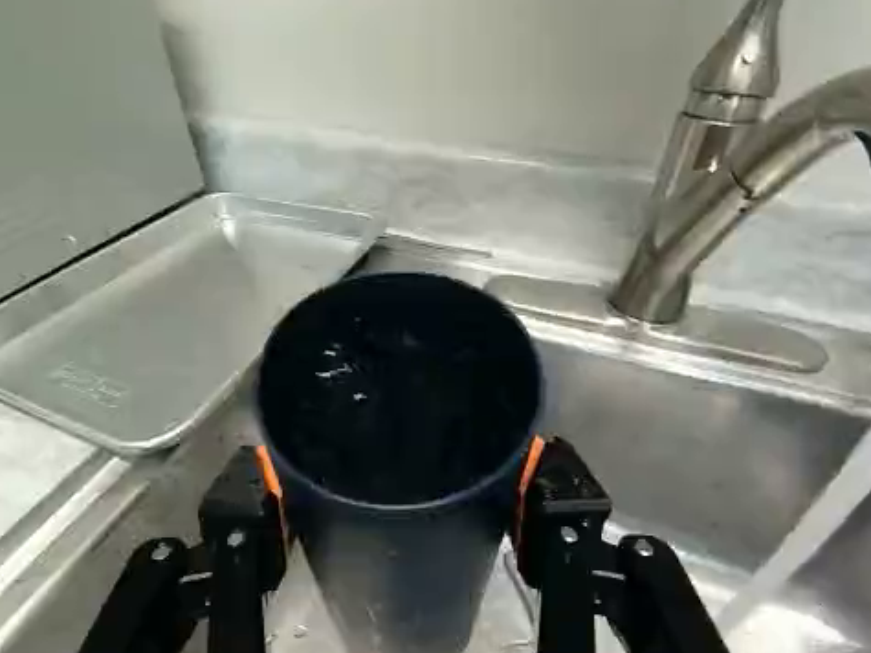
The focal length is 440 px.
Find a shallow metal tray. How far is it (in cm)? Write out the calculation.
Location: (121, 347)
Endpoints: (20, 408), (376, 218)
Size in pixels = √((376 - 20)² + (408 - 218)²) = 404 px
Actual size ≈ 33.6 cm
Distance = focal length × actual size / size in pixels = 440 × 33.6 / 404 = 36.6 cm
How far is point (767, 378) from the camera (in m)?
0.317
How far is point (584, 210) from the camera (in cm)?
41.1
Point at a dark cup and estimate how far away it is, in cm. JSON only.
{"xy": [400, 393], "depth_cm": 16.6}
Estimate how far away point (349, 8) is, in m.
0.406
